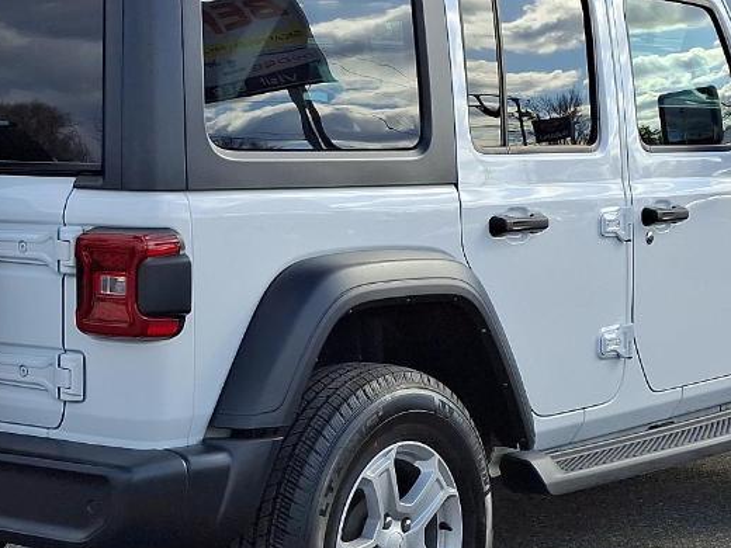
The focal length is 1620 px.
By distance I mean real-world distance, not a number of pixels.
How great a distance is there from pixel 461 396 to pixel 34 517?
1375 millimetres

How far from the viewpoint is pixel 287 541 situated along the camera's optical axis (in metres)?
3.58

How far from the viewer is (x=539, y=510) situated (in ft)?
19.3

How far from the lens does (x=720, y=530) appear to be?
18.6 ft

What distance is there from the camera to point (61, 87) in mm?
3595

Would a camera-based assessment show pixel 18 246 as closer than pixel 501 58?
Yes

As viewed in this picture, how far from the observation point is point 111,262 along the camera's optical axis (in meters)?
3.41

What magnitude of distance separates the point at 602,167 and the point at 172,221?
174cm

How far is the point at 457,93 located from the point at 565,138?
542 millimetres

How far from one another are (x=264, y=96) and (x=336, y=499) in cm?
94

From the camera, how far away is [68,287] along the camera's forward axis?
11.5 ft

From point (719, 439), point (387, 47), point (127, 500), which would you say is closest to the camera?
point (127, 500)

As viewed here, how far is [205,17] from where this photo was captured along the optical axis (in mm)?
3594

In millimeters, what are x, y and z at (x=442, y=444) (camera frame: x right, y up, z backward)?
(187, -417, -3960)

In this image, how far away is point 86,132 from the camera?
11.6ft

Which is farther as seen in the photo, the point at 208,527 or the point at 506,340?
the point at 506,340

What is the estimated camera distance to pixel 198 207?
11.4ft

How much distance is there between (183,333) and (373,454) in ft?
1.93

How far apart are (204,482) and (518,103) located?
1.60m

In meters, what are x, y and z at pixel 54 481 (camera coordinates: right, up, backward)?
(-0.67, -0.45, -3.45)

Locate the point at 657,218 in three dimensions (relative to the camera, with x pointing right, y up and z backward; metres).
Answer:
(0.88, 0.17, -4.92)

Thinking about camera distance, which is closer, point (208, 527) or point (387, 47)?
point (208, 527)

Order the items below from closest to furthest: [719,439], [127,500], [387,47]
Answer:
[127,500], [387,47], [719,439]
